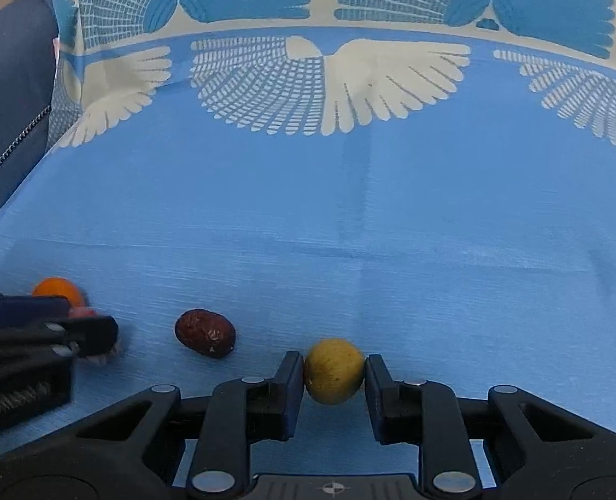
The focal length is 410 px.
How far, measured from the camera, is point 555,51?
0.307 meters

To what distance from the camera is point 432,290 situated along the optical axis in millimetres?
199

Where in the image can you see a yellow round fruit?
[334, 372]

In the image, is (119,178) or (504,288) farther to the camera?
(119,178)

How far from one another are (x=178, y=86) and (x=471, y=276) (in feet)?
1.089

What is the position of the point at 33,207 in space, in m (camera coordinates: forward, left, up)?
(0.301, 0.242, 0.039)

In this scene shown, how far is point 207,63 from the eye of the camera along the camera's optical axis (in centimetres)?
37.9

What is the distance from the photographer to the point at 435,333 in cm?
18.5

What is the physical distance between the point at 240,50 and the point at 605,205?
34.9 centimetres

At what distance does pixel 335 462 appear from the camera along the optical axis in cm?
15.7

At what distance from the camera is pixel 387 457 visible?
0.154 m

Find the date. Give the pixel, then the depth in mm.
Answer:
(205, 331), 192 mm

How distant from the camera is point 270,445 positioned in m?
0.165

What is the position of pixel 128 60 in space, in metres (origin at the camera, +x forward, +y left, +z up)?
(0.386, 0.200, 0.208)

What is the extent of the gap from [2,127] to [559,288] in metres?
0.480

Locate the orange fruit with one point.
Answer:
(58, 288)

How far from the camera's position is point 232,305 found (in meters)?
0.214

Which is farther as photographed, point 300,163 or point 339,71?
point 339,71

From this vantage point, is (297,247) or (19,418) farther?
(297,247)

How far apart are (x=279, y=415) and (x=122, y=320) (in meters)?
0.163

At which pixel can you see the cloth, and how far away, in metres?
[448,229], 0.220 metres
